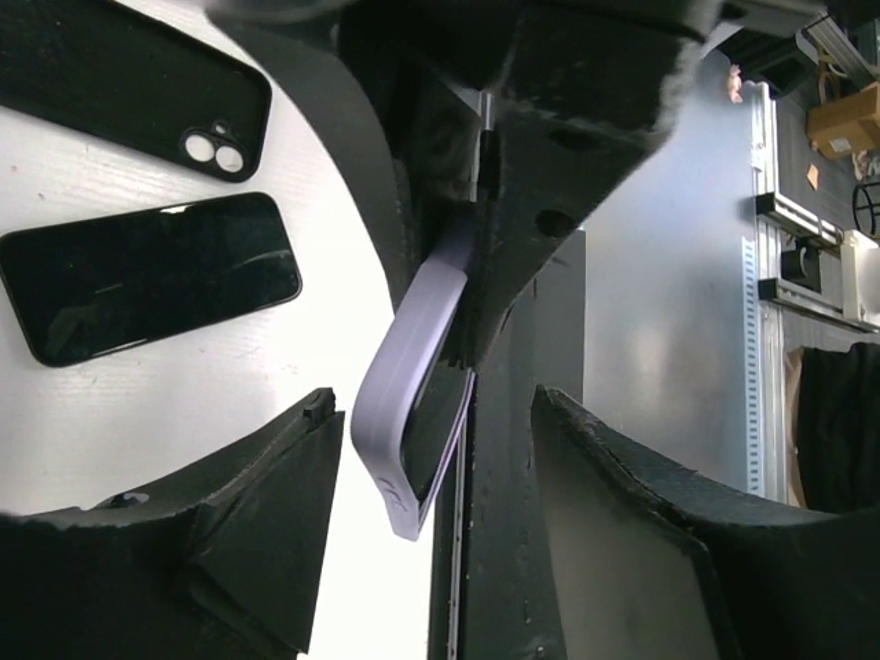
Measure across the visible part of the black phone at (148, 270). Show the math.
True span ≈ 7.1 cm
Edge pixels: (132, 213), (167, 336)
Apparent span = √((167 - 132)² + (336 - 213)²) = 128 px
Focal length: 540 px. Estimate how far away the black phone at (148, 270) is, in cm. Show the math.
Distance = focal length × true span / apparent span = 540 × 7.1 / 128 = 30.0 cm
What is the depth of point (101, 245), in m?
0.29
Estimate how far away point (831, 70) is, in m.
3.13
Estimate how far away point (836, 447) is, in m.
0.86
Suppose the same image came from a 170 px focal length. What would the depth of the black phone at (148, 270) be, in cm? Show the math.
Distance = focal length × true span / apparent span = 170 × 7.1 / 128 = 9.4 cm
